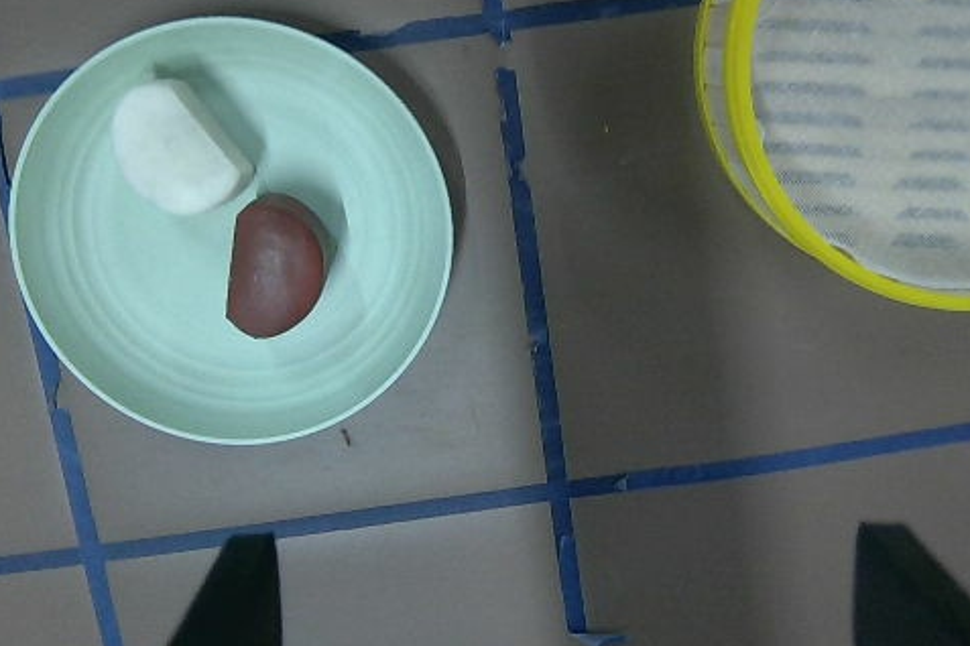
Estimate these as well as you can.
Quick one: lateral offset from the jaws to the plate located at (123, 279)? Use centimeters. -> 18.9 cm to the left
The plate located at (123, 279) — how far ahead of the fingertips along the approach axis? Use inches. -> 11.5 in
